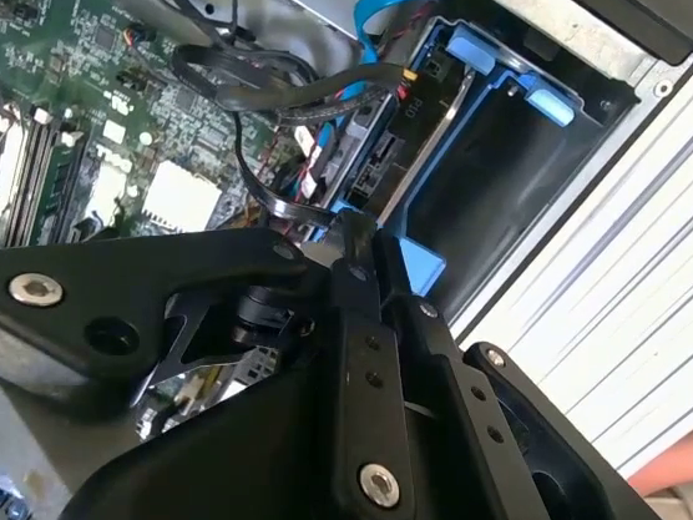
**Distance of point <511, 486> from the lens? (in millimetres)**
The distance from the camera to point <511, 486> is 73 mm.

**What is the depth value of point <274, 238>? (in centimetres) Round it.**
From where the picture was taken, point <274, 238> is about 12 cm away.

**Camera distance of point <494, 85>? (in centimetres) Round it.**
The distance from the camera to point <494, 85> is 19 cm.

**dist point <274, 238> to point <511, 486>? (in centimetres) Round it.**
From point <274, 238> to point <511, 486> it is 7 cm.

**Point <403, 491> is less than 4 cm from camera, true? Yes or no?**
no

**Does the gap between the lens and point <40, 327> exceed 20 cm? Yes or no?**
no

